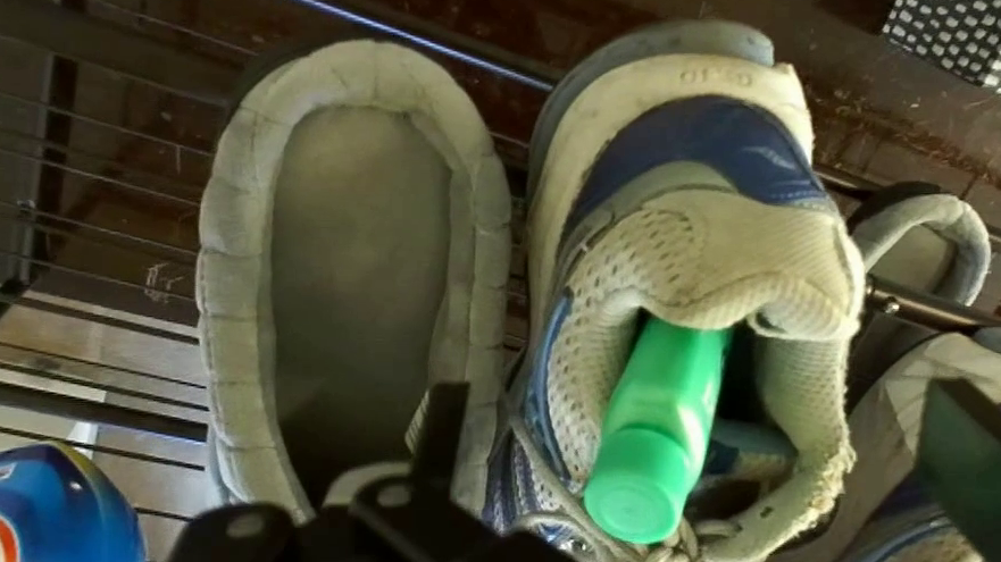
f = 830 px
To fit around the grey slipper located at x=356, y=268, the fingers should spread 8.7 centimeters.
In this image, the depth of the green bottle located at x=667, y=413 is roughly 19.4 centimeters.
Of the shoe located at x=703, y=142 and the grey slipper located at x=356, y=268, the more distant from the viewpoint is the grey slipper.
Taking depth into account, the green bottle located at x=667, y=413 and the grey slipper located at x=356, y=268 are 11.2 centimeters apart.
